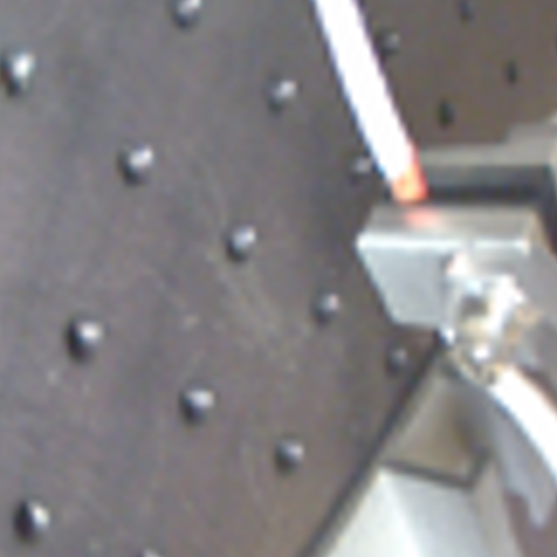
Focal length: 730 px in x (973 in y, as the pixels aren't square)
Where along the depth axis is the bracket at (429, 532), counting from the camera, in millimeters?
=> approx. 154 mm
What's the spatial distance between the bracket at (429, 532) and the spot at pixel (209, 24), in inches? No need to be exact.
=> approx. 4 in
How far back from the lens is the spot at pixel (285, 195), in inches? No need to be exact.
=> approx. 6 in
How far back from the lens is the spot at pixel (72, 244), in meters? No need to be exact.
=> approx. 0.12 m
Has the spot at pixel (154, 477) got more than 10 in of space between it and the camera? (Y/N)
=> N
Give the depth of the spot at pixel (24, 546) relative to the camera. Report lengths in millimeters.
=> approx. 115 mm
